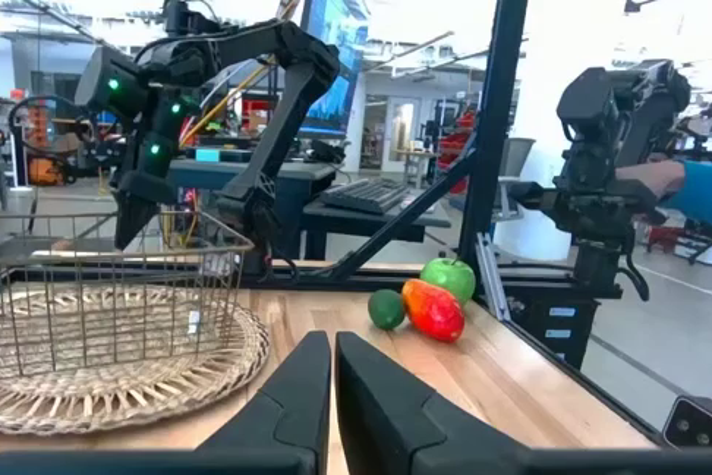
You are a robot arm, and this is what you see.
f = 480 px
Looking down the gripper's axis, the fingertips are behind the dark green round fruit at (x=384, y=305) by 13.1 in.
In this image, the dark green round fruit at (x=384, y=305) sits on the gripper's right.
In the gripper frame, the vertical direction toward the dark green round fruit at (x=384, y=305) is down.
